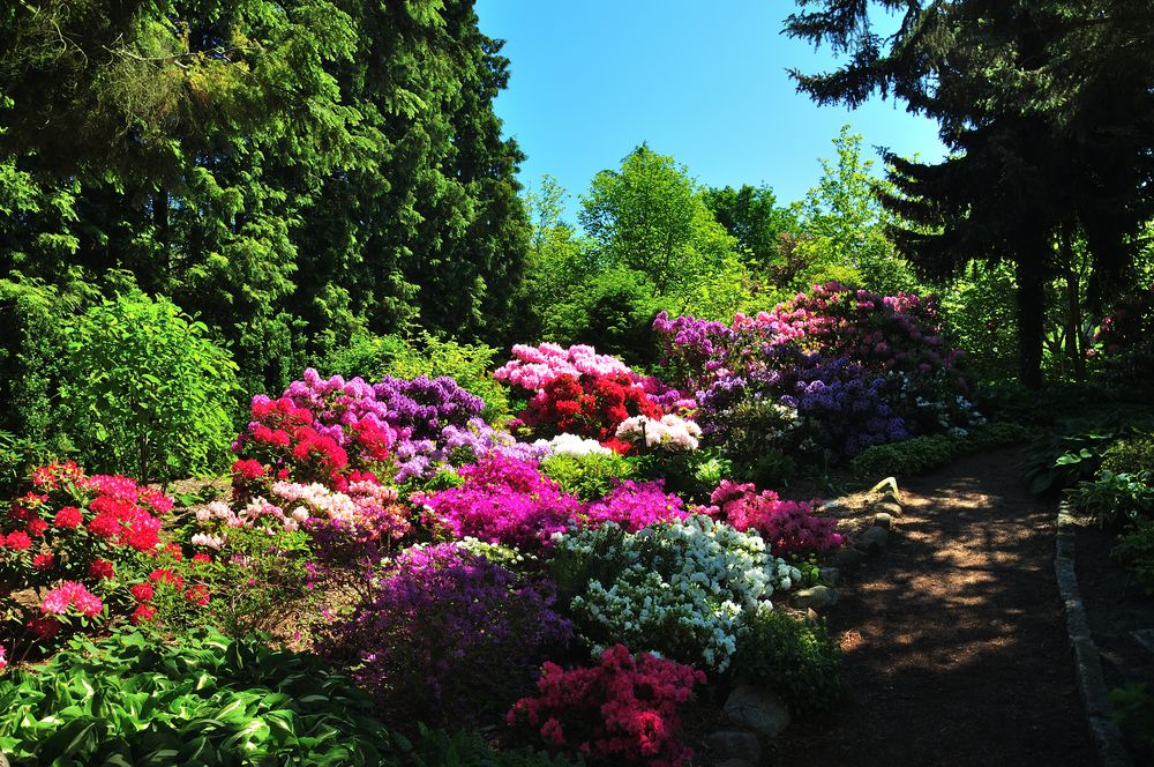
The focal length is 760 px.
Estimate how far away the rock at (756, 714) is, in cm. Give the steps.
Edges: (725, 701), (789, 724)
Actual size: about 34.7 cm
Size in pixels = sqrt((789 - 725)^2 + (724 - 701)^2) = 68 px
Depth = focal length * actual size / size in pixels = 760 * 34.7 / 68 = 387.8 cm
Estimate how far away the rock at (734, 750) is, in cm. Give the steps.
Edges: (706, 747), (763, 747)
Actual size: about 26.5 cm
Size in pixels = 763 - 706 = 57 px
Depth = focal length * actual size / size in pixels = 760 * 26.5 / 57 = 353.3 cm
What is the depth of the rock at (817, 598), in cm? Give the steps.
Edges: (792, 604), (837, 592)
Actual size: about 31.8 cm
Size in pixels = sqrt((837 - 792)^2 + (604 - 592)^2) = 47 px
Depth = focal length * actual size / size in pixels = 760 * 31.8 / 47 = 514.2 cm
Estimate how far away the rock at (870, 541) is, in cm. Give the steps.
Edges: (855, 548), (889, 530)
Actual size: about 31.1 cm
Size in pixels = sqrt((889 - 855)^2 + (548 - 530)^2) = 38 px
Depth = focal length * actual size / size in pixels = 760 * 31.1 / 38 = 622.0 cm
